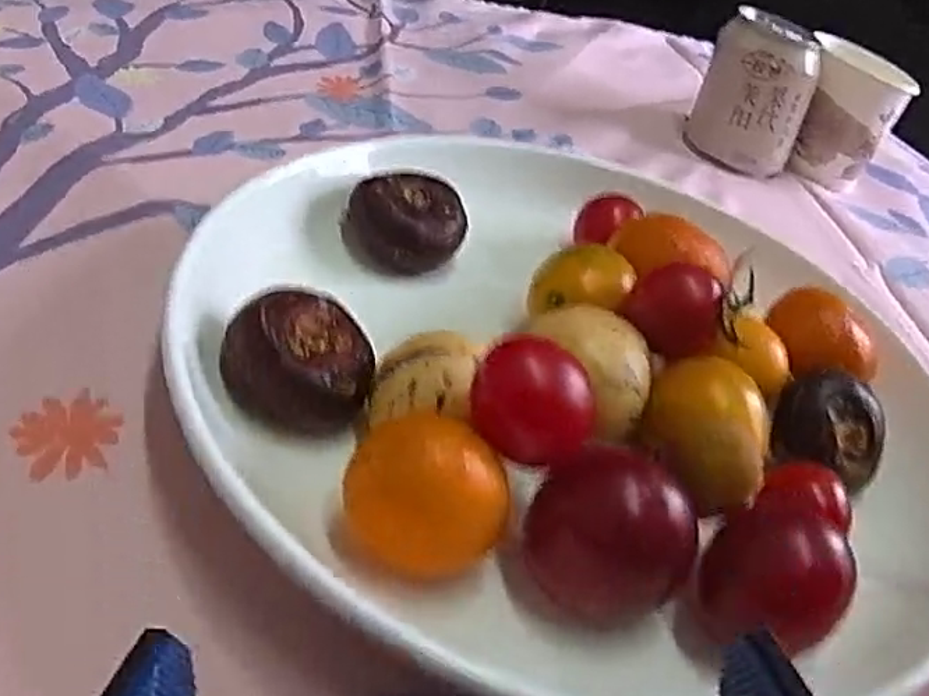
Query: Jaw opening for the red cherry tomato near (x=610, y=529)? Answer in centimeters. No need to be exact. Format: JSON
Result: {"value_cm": 4}
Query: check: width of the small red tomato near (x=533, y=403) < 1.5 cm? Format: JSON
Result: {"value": false}
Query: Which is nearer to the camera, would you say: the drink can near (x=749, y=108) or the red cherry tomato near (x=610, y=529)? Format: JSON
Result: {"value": "red cherry tomato"}
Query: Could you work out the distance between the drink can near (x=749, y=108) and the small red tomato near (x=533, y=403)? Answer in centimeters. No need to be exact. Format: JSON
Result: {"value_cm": 35}
